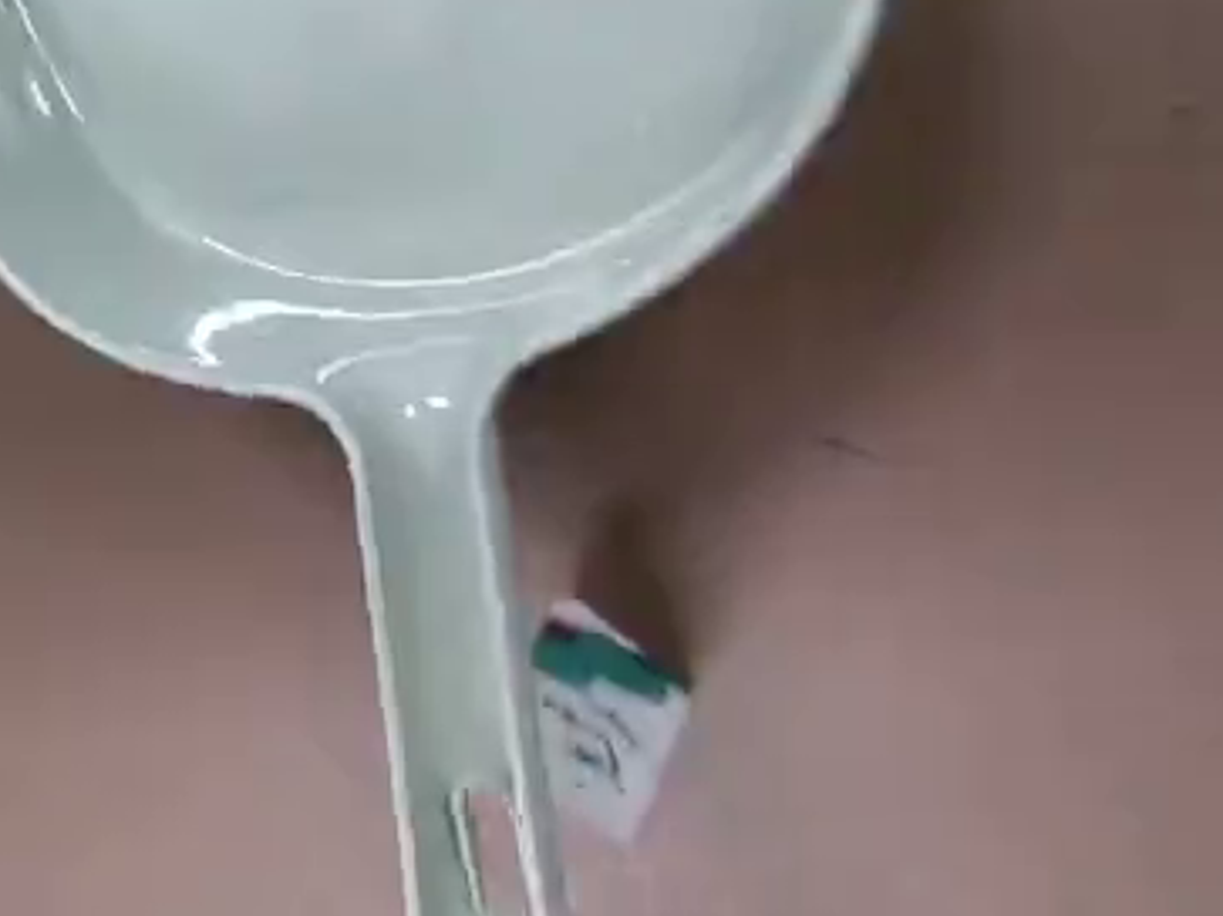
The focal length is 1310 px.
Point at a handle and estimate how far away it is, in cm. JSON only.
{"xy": [459, 712], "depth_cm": 26.7}
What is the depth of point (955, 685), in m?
0.32
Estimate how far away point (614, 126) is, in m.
0.29
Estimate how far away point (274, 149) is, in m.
0.31
